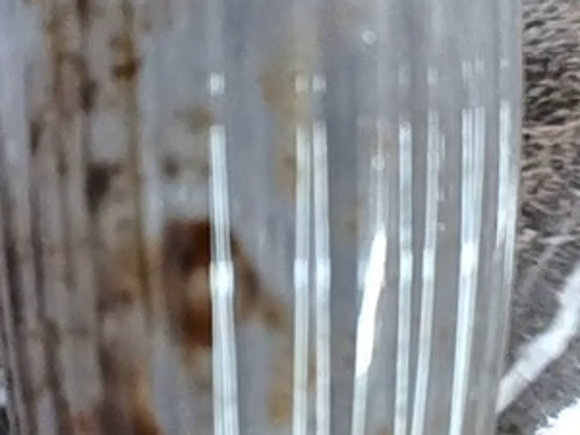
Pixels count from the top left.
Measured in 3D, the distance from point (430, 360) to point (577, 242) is 4.4 in.
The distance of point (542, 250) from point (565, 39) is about 2.0 in.
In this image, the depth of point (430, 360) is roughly 2.3 in.
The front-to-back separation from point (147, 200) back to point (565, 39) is 3.8 in.
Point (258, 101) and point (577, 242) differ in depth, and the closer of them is point (258, 101).
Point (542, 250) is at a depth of 6.0 in.
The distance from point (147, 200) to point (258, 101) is 0.4 in.
